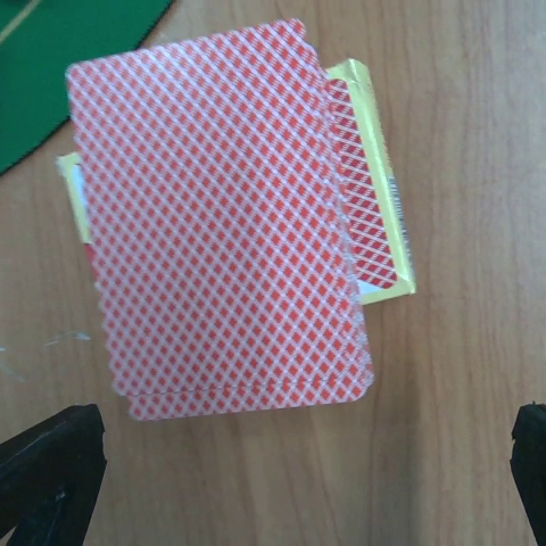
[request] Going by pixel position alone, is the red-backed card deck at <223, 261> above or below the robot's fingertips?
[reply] Above
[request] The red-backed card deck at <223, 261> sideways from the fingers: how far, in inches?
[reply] Left 0.9 inches
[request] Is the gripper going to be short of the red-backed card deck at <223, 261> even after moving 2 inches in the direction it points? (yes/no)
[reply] No
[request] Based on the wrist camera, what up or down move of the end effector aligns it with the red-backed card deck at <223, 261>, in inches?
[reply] Up 1.1 inches
